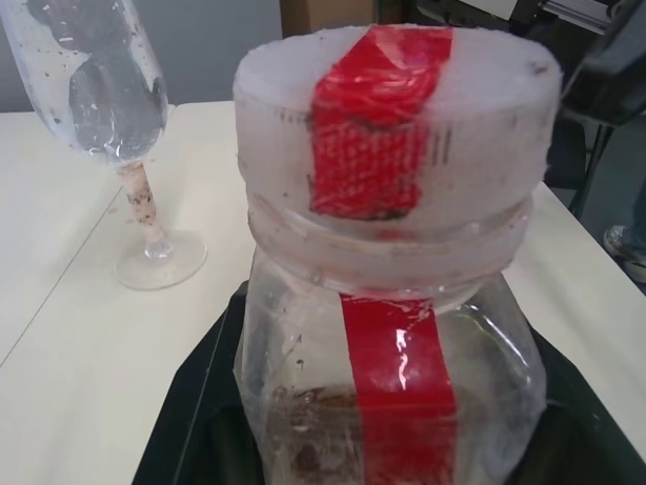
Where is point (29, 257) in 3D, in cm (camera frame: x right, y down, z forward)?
(-23.4, 1.2, 33.0)

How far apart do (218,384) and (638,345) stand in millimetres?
266

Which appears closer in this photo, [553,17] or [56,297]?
[553,17]

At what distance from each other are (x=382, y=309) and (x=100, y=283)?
0.968ft

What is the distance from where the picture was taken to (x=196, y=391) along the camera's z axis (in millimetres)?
63

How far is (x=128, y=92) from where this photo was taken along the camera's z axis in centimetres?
22.2

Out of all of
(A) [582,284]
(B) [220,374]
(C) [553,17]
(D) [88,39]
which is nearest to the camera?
(B) [220,374]

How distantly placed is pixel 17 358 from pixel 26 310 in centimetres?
4.3

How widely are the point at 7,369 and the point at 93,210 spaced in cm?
16.9

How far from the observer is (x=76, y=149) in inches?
9.18

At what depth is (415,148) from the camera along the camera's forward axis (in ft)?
0.215

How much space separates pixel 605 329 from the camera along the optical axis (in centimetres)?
24.6

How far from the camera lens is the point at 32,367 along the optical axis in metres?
0.247

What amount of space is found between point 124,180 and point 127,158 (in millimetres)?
25

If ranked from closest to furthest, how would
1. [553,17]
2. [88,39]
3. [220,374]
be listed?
[220,374] < [553,17] < [88,39]

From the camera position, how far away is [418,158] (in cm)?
6.6

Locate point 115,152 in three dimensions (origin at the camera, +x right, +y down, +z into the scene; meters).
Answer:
(-0.119, -0.052, 0.238)

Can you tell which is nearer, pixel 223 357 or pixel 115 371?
pixel 223 357

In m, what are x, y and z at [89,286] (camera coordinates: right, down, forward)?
(-0.169, 0.032, 0.300)

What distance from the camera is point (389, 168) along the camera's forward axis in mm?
67

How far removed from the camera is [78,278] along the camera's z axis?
12.13 inches

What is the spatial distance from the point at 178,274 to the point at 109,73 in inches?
5.64
